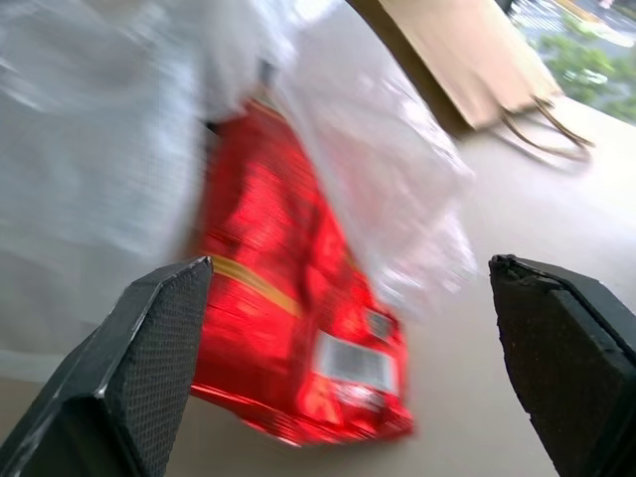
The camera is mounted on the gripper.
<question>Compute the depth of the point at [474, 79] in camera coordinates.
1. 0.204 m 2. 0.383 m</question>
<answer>2</answer>
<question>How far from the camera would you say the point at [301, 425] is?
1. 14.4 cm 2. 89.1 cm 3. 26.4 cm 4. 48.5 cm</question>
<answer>1</answer>
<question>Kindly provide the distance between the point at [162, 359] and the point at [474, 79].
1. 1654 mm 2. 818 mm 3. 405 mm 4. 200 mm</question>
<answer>3</answer>
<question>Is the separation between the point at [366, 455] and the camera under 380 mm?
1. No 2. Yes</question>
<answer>2</answer>
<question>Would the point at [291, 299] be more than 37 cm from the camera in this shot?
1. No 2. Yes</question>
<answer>1</answer>
